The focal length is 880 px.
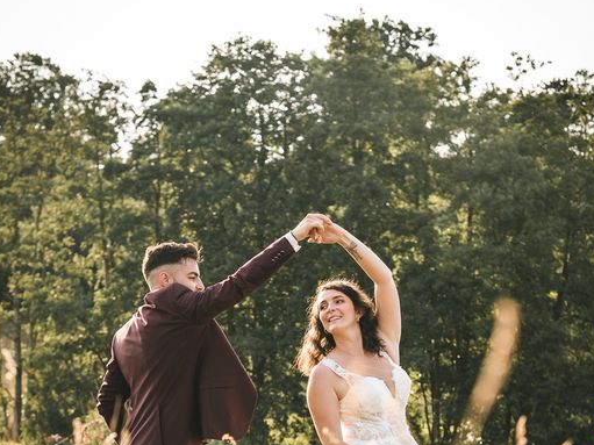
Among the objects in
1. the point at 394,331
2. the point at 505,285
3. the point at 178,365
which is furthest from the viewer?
the point at 505,285

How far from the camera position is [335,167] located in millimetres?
22109

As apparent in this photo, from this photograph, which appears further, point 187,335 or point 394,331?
point 394,331

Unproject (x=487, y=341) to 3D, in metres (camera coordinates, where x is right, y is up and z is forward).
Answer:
(4.68, -2.91, 21.67)

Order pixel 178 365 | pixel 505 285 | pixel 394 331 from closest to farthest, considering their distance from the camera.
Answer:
pixel 178 365 → pixel 394 331 → pixel 505 285

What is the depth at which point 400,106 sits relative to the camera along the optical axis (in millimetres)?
23085

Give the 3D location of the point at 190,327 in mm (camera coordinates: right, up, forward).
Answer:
(-501, -490, 4119)

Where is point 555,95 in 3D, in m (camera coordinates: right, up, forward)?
(7.13, 3.50, 24.42)

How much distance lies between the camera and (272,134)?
23178 millimetres

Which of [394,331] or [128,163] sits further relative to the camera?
[128,163]

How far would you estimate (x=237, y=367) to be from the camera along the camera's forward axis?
4139 millimetres

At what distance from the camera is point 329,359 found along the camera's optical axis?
15.0 ft

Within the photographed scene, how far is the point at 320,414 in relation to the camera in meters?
4.31

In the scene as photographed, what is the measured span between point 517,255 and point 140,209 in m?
10.0

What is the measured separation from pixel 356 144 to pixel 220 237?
433cm

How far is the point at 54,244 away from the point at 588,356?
50.2 feet

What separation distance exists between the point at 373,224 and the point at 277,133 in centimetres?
373

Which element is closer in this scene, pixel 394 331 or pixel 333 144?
pixel 394 331

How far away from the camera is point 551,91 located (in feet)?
80.4

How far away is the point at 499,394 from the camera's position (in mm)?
21383

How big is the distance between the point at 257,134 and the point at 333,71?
2565 mm

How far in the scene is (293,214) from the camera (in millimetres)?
22142

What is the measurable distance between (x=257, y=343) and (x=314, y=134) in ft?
17.9
